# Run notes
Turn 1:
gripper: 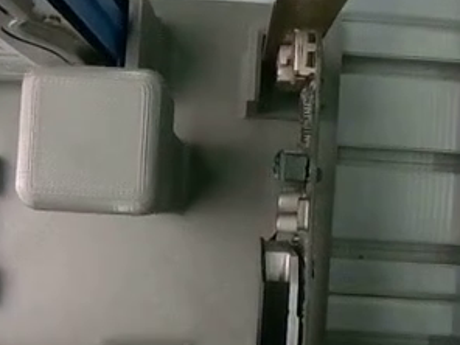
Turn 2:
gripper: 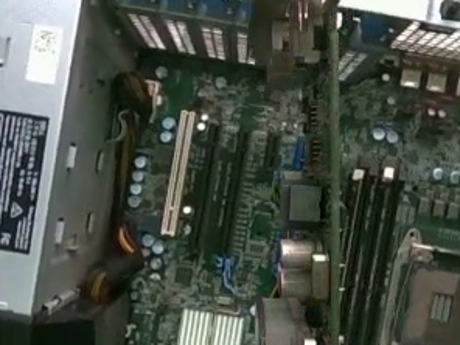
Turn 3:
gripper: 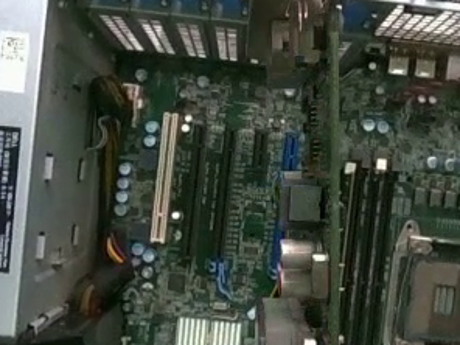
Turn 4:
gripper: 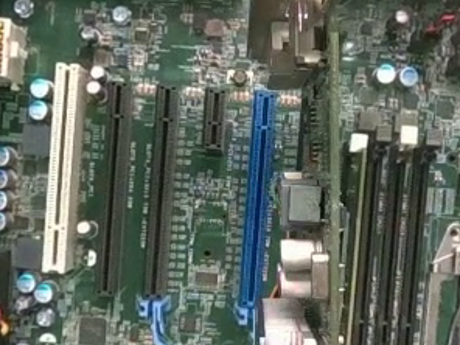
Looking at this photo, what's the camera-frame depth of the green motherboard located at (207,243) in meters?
0.264

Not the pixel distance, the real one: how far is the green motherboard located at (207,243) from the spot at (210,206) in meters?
0.016

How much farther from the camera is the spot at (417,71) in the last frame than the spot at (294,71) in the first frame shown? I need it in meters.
0.077

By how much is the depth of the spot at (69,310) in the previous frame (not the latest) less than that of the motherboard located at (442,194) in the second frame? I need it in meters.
0.080

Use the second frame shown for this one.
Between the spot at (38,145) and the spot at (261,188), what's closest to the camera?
spot at (38,145)

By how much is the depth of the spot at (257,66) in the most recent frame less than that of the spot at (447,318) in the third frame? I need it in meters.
0.144

